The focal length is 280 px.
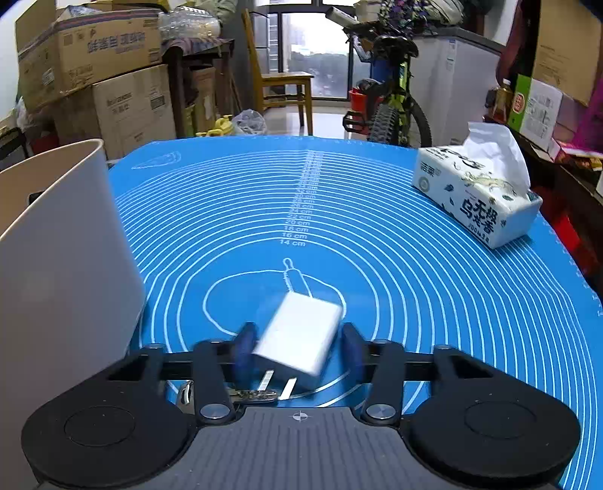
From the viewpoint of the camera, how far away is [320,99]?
261.3 centimetres

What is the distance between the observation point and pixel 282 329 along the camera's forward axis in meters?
0.145

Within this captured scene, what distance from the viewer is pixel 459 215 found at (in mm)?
253

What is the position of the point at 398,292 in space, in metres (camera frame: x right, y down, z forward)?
(0.070, 0.020, 0.193)

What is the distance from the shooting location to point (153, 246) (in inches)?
9.12

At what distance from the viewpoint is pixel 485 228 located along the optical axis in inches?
8.81

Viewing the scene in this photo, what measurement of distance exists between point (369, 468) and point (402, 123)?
82.2 cm

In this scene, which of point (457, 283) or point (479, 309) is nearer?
point (479, 309)

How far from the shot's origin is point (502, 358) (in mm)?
147

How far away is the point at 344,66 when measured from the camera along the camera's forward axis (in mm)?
2340

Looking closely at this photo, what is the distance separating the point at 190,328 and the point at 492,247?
265mm

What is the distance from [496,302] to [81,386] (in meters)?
0.250

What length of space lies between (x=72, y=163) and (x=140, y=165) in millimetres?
285

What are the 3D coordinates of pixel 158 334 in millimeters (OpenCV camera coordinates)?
(-94, 45, 166)

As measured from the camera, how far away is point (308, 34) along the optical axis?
2.119 metres

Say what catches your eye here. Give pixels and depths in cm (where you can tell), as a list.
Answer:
- tissue pack (479, 203): 22.3 cm
- key ring (248, 394)
- silicone baking mat (377, 225): 25.1 cm

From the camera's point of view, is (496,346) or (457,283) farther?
(457,283)

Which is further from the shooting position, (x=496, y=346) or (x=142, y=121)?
(x=142, y=121)
